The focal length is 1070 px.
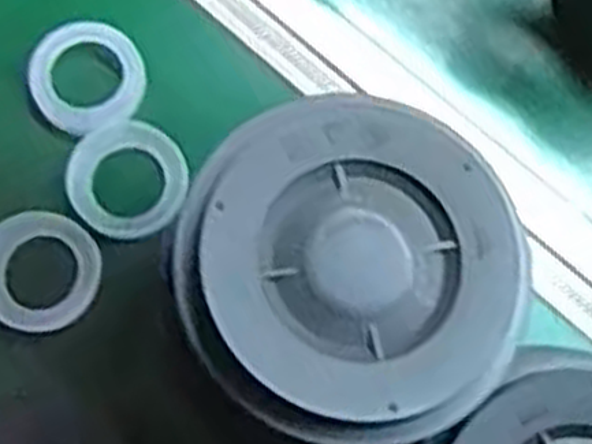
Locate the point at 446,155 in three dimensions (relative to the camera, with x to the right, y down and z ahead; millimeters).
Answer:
(52, -23, 381)

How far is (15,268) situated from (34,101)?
0.085 meters

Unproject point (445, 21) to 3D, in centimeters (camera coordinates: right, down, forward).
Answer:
(8.1, -11.0, 59.1)

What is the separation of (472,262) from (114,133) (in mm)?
229

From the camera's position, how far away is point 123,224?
52.7 cm

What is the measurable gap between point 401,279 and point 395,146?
4.7 centimetres

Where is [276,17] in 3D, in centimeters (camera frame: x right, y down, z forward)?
(-1.0, -11.1, 58.2)

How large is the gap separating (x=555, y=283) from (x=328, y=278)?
20.2cm

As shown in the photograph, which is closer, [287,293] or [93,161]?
[287,293]

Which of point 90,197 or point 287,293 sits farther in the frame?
point 90,197

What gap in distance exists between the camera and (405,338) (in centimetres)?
36.7

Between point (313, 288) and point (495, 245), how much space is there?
0.213 feet

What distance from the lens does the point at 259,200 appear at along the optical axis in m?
0.369

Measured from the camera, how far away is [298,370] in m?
0.361

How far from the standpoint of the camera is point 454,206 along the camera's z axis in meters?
0.379

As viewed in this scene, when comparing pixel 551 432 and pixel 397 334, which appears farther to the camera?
pixel 551 432

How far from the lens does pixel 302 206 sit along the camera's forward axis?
0.373 m

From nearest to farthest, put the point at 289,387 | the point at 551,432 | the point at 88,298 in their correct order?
the point at 289,387
the point at 551,432
the point at 88,298

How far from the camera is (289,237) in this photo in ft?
1.214

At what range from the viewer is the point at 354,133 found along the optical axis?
378 millimetres

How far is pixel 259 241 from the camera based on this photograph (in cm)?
36.7

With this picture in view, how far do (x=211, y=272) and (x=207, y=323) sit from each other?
0.058 feet

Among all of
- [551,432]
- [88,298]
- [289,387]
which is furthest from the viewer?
[88,298]
